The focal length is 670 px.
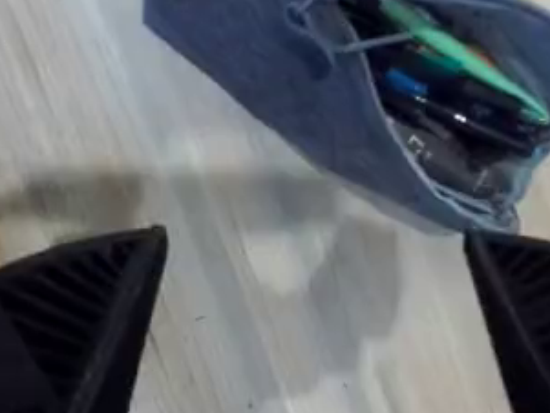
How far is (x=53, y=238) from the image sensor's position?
347 millimetres

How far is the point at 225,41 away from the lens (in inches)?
12.41

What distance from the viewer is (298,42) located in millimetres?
294

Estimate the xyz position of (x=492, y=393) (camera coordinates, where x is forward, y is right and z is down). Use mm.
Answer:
(404, 132, 114)

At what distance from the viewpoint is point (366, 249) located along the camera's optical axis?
37.9 centimetres

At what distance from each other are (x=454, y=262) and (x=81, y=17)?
0.245 metres

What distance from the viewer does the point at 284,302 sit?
37.3 cm

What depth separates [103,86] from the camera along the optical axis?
34.4cm

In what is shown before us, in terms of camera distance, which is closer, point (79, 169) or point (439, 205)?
point (439, 205)

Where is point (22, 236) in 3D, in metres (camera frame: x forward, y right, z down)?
(0.344, -0.127, 0.015)

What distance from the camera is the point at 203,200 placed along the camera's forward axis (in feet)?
1.178

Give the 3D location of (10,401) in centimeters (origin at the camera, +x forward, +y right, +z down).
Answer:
(12.9, -5.0, 3.7)

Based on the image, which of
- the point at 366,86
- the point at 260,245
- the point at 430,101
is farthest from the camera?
the point at 260,245

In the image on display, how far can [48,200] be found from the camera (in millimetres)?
345

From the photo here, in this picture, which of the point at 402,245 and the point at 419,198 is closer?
the point at 419,198

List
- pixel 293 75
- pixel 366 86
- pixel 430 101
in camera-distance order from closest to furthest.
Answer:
pixel 366 86, pixel 293 75, pixel 430 101

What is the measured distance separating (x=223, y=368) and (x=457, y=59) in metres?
0.206

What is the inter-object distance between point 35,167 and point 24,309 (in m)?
0.192

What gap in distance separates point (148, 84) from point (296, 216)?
4.16 inches

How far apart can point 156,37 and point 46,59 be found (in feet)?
0.181

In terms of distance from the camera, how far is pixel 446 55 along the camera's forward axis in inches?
12.98

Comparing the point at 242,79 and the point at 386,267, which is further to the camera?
the point at 386,267

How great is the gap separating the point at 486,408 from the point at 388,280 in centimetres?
10.4
